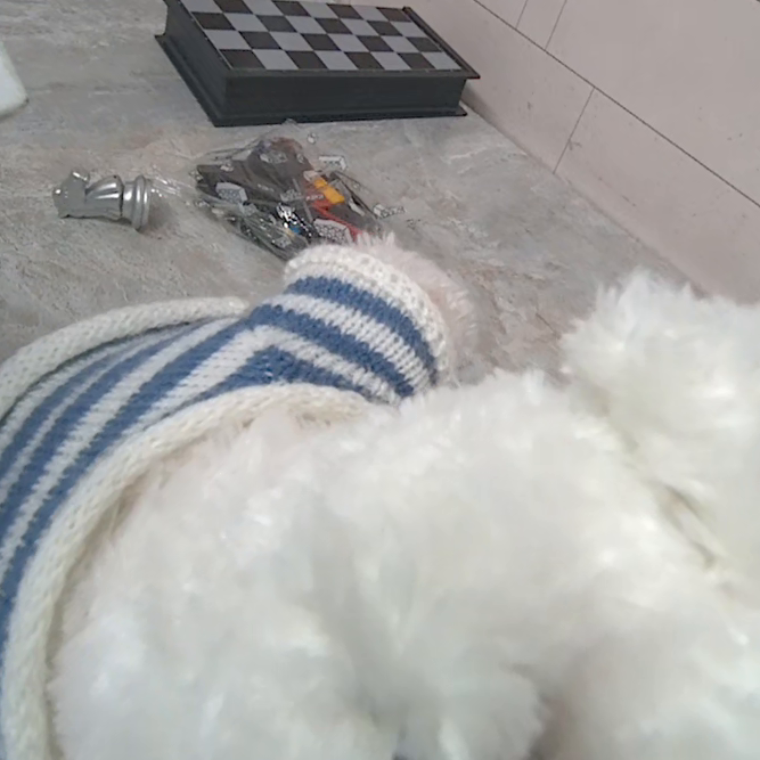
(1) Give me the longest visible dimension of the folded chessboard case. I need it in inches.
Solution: Approx. 10.2 inches
